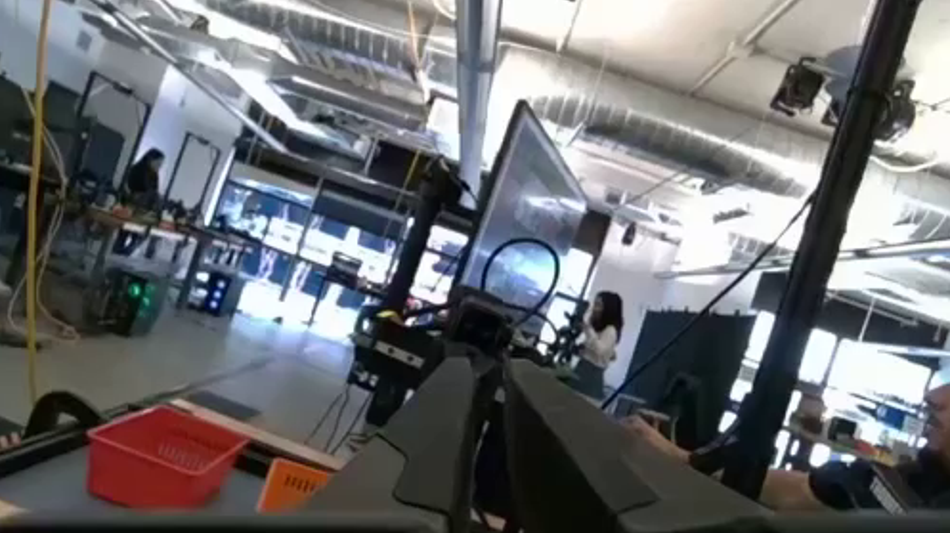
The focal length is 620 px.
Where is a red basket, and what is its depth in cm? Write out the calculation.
Location: (161, 476)
Edge pixels: (90, 457), (236, 457)
Apparent size = 236 − 90 = 146 px
Real size ≈ 13.6 cm
Distance from the camera = focal length × real size / apparent size = 620 × 13.6 / 146 = 57.8 cm
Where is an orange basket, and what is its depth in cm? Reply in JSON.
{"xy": [297, 480], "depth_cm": 64.0}
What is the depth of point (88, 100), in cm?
466.6
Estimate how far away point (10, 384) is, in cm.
279.0
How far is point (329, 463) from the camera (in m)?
0.818
